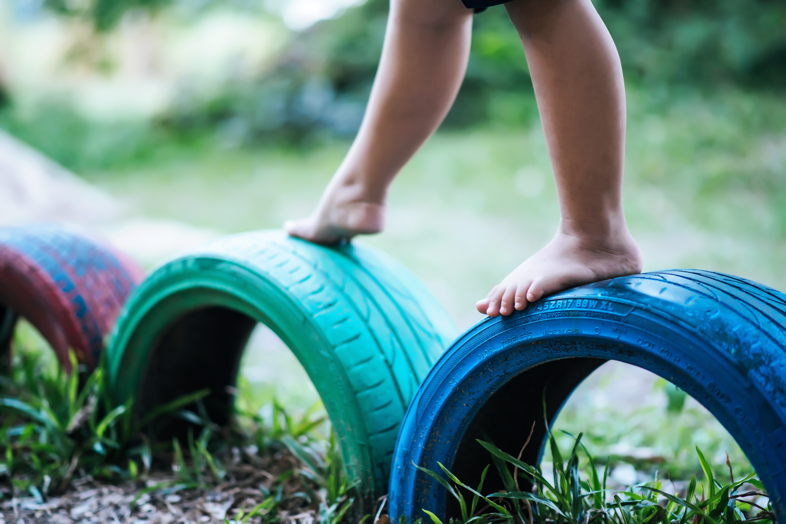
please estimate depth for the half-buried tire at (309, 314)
Approximately 109.7 cm.

